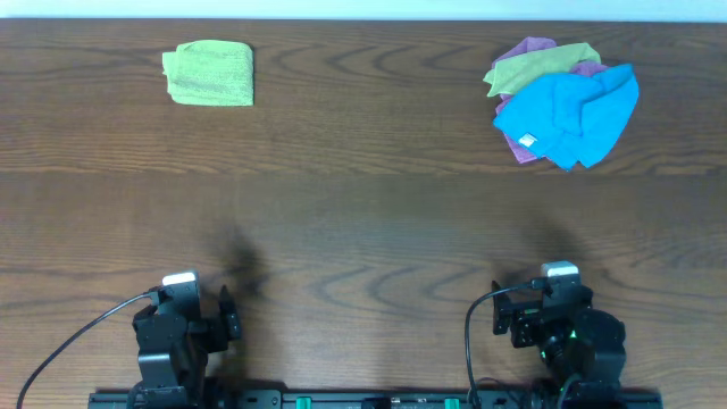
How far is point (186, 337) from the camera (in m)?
0.60
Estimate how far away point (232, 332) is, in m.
0.75
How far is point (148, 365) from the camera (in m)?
0.57
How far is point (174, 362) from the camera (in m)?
0.58
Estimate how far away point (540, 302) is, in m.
0.72
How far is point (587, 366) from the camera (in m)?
0.60
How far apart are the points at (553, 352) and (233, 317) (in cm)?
43.8
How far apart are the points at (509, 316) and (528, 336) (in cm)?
4.0
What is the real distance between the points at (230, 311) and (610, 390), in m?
0.50
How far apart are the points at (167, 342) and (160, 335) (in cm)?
1.6
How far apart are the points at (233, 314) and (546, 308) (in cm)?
43.9
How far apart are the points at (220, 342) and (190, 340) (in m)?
0.13
